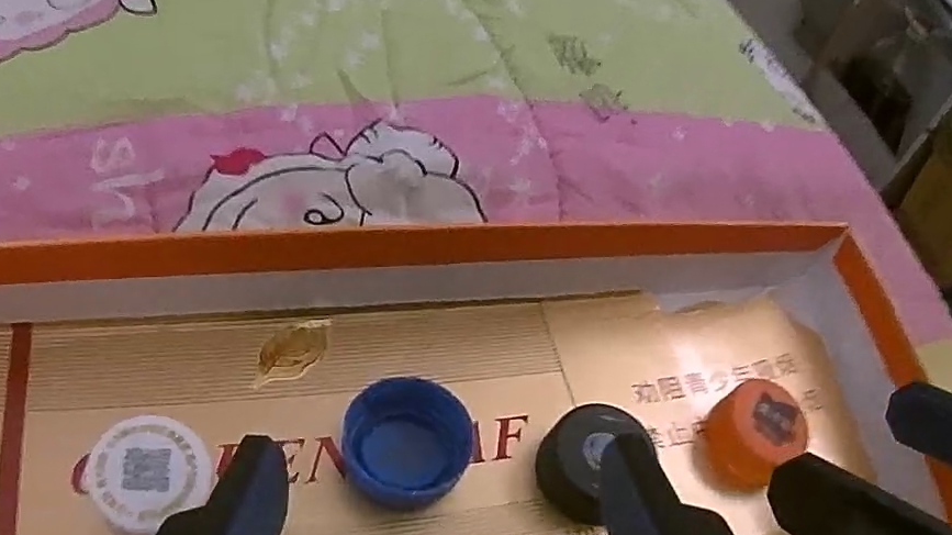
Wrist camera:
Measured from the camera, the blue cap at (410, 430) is 16 cm away.
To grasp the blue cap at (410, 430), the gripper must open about 3 cm.
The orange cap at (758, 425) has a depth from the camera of 17 cm.
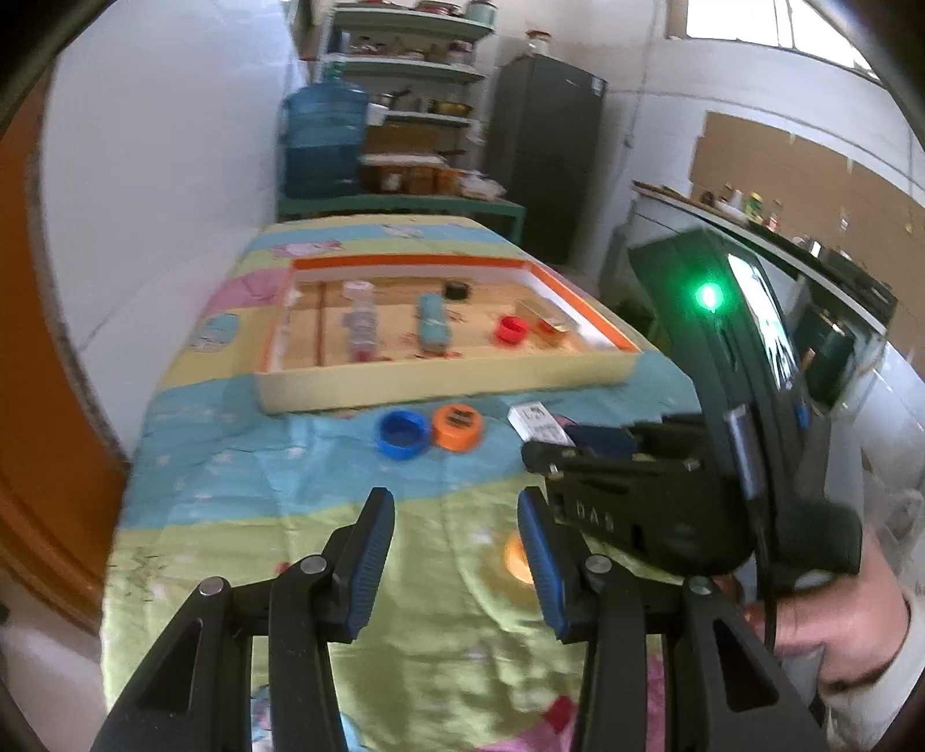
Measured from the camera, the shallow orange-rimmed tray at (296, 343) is 27 cm away.
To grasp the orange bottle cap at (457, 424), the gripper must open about 3 cm.
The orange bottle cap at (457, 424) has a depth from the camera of 21 cm.
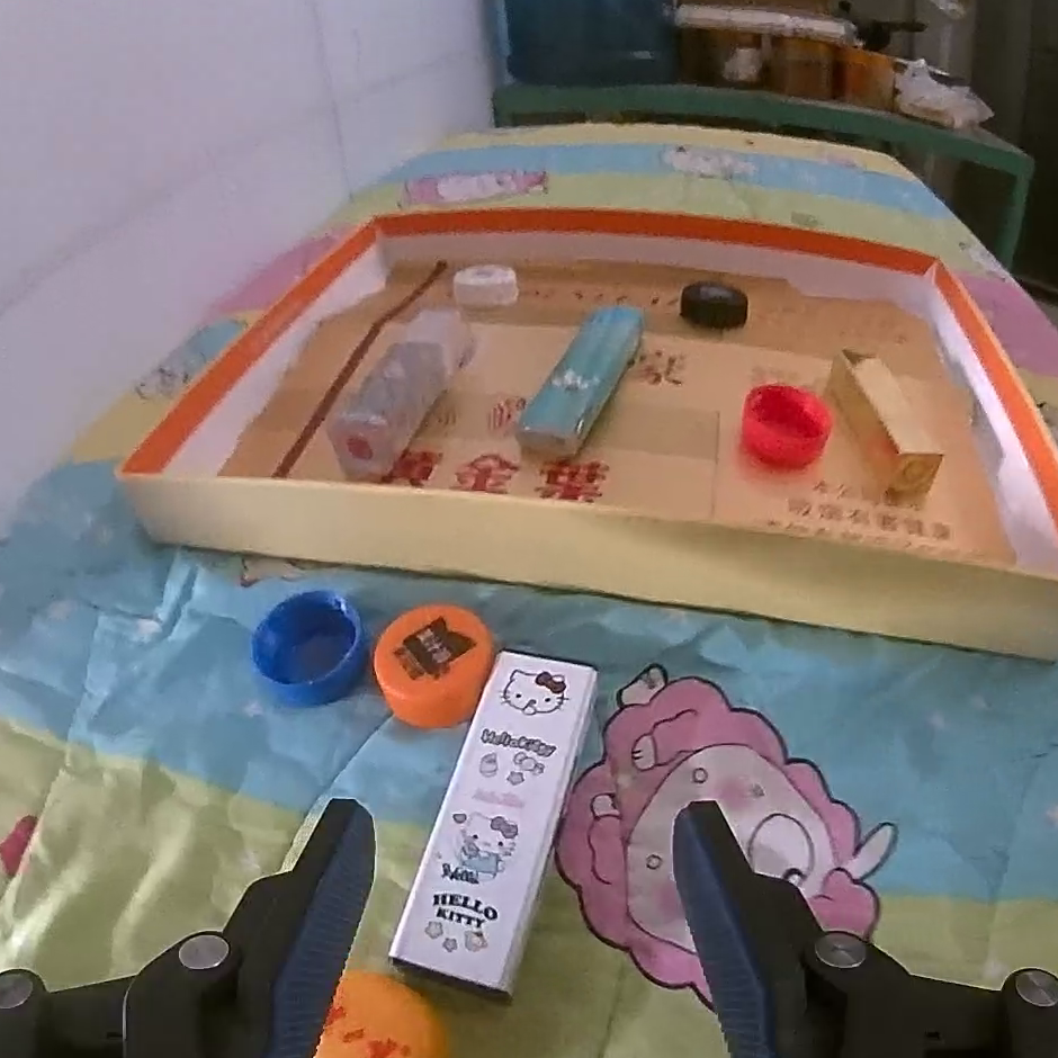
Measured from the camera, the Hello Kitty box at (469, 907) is 13 cm away.
